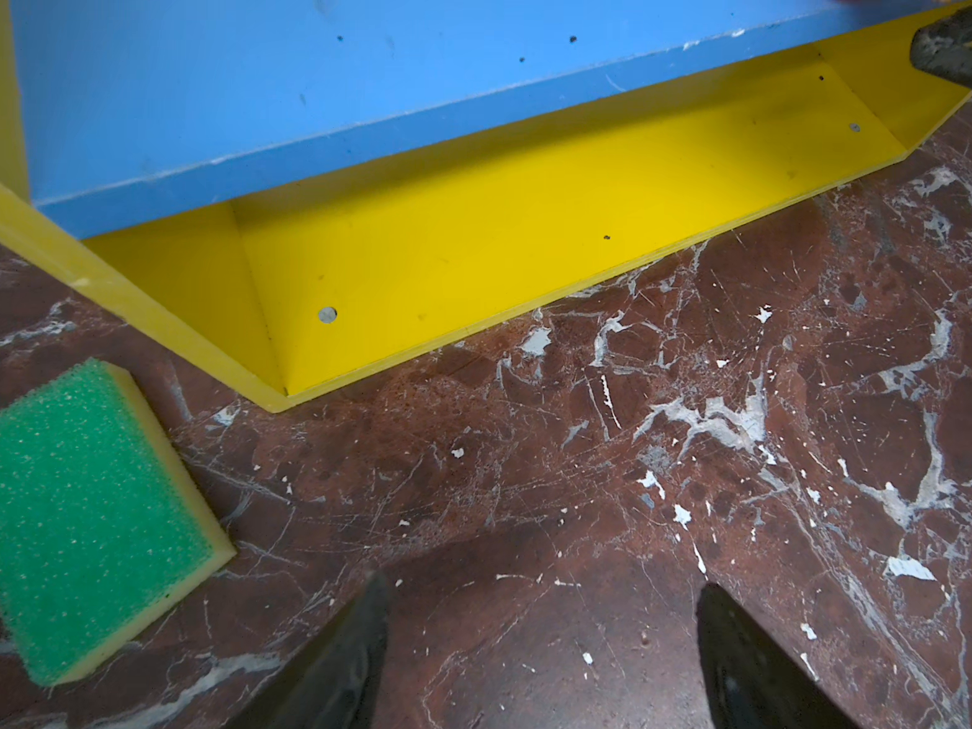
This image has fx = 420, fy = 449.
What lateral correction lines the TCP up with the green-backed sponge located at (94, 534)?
191 mm to the left.

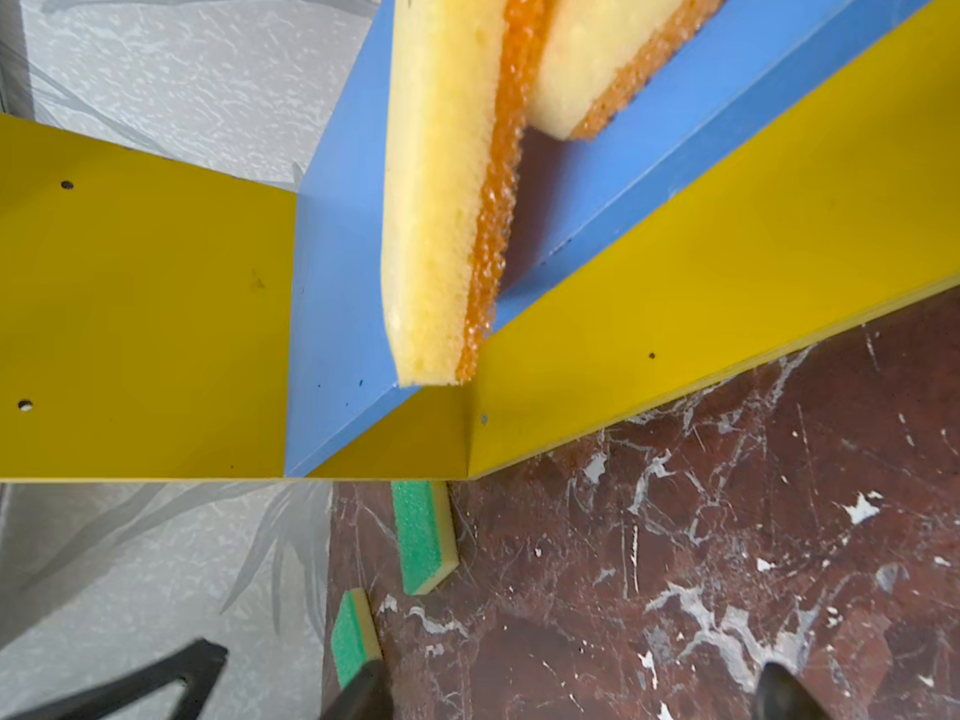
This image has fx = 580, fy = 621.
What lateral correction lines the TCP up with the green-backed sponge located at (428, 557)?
105 mm to the left.

